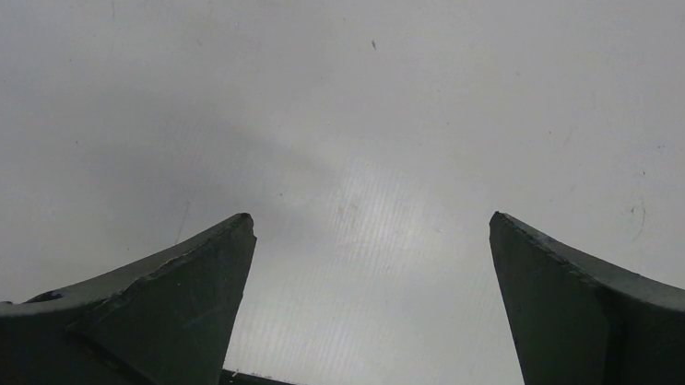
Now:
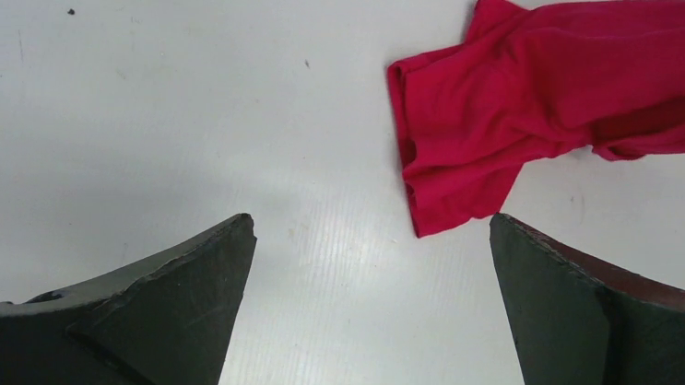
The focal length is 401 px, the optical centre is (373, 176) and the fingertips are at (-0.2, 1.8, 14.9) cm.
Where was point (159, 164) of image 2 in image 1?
[224, 130]
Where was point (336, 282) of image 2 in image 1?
[378, 263]
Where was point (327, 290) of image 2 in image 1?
[369, 270]
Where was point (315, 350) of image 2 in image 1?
[352, 325]
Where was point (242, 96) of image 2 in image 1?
[308, 72]
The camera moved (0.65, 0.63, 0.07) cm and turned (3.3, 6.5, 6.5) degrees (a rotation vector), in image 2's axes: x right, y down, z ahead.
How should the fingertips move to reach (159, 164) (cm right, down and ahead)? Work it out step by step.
In image 1: (224, 130)
Lens distortion: small
Corrected for the turn = (224, 130) rotated by (-3.3, -6.5, -6.5) degrees = (167, 172)
Shift in x = 167 - 159 = 8 px, too small to triangulate
Depth ≈ 27.7 cm
Right of the camera = (x - centre x) · depth / focal length = (159 - 373) · 27.7 / 401 = -14.8 cm
Down from the camera = (y - centre y) · depth / focal length = (164 - 176) · 27.7 / 401 = -0.8 cm
From the fingertips = (right, down, depth) - fingertips = (-14.8, -0.8, 27.7) - (-0.2, 1.8, 14.9) = (-14.6, -2.6, 12.8) cm
If I closed now, would that point be between the fingertips? no
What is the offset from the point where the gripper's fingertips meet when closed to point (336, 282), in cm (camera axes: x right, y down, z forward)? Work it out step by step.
In image 1: (378, 263)
Lens distortion: small
Corrected for the turn = (378, 263) rotated by (-3.3, -6.5, -6.5) degrees = (344, 289)
Shift in x = 344 - 336 = 8 px, too small to triangulate
Depth ≈ 31.9 cm
Right of the camera = (x - centre x) · depth / focal length = (336 - 373) · 31.9 / 401 = -2.9 cm
Down from the camera = (y - centre y) · depth / focal length = (282 - 176) · 31.9 / 401 = 8.4 cm
From the fingertips = (right, down, depth) - fingertips = (-2.9, 8.4, 31.9) - (-0.2, 1.8, 14.9) = (-2.7, 6.6, 17.0) cm
If I closed now, would that point be between the fingertips? no
